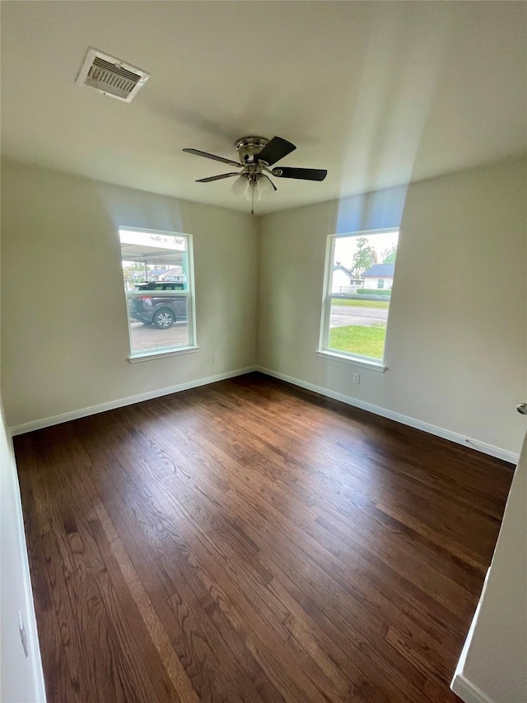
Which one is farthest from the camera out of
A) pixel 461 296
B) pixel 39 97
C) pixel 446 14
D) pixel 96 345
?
pixel 96 345

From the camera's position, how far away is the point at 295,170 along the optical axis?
1.88 m

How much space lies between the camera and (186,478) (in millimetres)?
2295

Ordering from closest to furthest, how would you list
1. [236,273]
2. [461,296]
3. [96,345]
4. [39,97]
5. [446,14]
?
[446,14], [39,97], [461,296], [96,345], [236,273]

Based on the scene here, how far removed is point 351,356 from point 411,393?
2.72 feet

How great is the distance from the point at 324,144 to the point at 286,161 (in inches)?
16.3

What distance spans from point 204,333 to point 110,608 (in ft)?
10.3

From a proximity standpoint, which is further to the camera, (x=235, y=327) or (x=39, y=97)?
(x=235, y=327)

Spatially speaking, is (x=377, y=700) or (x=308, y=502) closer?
(x=377, y=700)

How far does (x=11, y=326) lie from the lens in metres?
2.66

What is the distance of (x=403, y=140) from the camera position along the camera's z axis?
6.49ft

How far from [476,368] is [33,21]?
3.49 m

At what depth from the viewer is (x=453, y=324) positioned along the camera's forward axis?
2.71 m

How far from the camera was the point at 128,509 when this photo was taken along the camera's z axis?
6.51 feet

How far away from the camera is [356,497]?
83.7 inches

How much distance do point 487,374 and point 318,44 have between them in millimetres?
2667

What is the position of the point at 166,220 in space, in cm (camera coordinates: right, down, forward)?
(-116, -157, 348)

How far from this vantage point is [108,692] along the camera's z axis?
3.63ft

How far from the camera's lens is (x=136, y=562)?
5.31 ft

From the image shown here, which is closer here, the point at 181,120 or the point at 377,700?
the point at 377,700

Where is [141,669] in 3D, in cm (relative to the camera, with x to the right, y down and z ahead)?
(-50, 129, 117)

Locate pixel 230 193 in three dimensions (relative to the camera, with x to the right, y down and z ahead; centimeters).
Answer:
(-38, -179, 328)

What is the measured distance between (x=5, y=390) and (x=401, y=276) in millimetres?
4023
